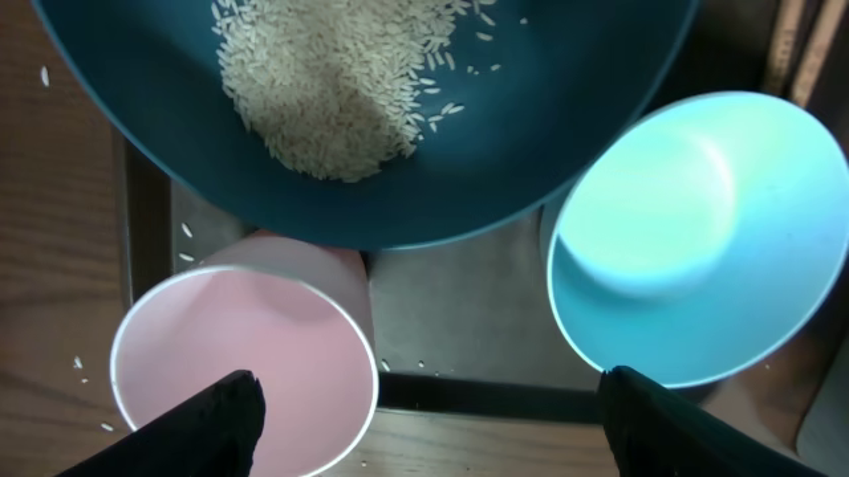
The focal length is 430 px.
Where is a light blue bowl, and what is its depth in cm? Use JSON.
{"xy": [697, 239], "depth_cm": 20.8}
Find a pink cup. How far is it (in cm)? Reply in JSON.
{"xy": [295, 347], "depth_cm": 19.4}
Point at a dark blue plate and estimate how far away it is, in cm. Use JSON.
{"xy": [321, 212], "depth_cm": 16.2}
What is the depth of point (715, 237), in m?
0.206
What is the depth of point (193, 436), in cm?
7.1
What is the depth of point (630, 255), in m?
0.211
